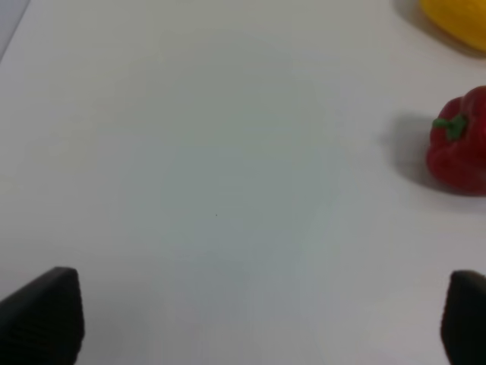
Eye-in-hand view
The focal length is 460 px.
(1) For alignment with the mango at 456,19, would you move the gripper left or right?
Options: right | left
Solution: right
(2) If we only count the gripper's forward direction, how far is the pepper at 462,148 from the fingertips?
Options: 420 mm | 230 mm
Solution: 230 mm
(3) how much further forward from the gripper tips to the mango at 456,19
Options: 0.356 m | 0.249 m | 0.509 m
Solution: 0.356 m
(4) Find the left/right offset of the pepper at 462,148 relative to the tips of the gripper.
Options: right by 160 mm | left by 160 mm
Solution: right by 160 mm
